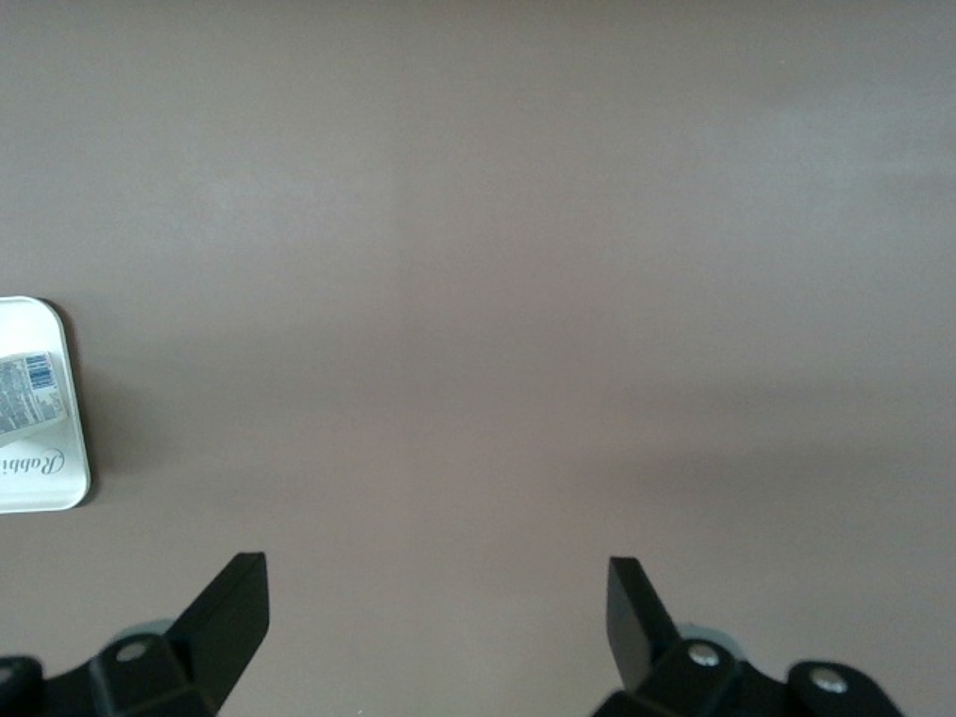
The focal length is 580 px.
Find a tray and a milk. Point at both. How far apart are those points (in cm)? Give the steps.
Tray: pixel (38, 481), depth ≈ 58.5 cm
Milk: pixel (27, 389), depth ≈ 54.3 cm
Gap across the image ≈ 10.0 cm
Depth gap = 58.5 - 54.3 = 4.2 cm
Straight-line distance = √(gap across the image² + depth gap²) = √(10.0² + 4.2²) = 10.8 cm
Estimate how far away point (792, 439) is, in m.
0.570
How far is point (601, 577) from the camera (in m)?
0.599
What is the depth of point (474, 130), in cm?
53.3
